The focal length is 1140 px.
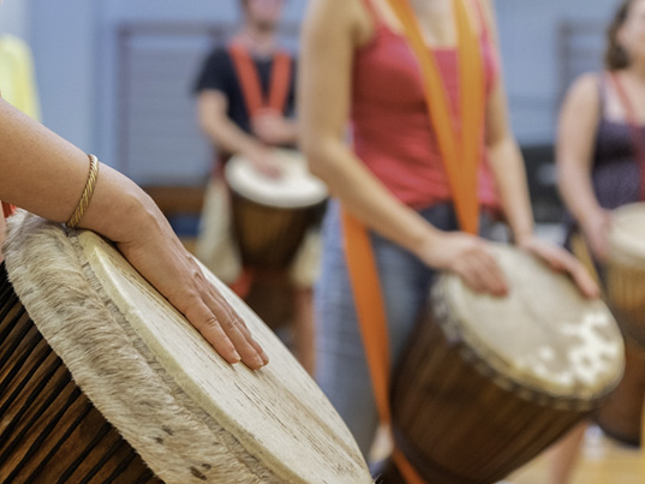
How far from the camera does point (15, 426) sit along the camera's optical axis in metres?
0.93

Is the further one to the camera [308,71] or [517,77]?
[517,77]

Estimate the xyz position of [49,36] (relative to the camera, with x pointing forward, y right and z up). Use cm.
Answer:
(843, -204, 153)

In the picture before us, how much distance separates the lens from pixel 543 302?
1.95 metres

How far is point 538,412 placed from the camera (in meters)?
1.77

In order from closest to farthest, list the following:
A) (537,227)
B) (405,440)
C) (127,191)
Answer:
(127,191), (405,440), (537,227)

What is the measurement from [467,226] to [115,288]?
125cm

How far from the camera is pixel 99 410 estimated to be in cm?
87

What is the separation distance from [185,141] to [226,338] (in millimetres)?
7694

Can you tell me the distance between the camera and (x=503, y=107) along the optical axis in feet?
7.49

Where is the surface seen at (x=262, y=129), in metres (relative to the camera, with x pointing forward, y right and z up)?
(4.65, -0.25, 0.46)

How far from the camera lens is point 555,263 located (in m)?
2.07

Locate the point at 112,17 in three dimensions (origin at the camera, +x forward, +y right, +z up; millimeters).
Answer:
(8663, -1613, 1723)

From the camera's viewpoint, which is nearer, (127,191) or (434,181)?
(127,191)

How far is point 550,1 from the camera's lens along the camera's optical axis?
8213 mm

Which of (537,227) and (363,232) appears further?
(537,227)

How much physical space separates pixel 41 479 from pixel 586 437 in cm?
379

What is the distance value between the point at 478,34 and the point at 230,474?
1.46 m

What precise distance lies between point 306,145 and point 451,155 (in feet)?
0.85

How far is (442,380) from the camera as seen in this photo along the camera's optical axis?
1856 millimetres

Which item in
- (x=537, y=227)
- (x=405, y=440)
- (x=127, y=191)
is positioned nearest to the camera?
(x=127, y=191)

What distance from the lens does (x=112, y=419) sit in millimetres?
858

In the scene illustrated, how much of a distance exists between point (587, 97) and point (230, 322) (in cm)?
271
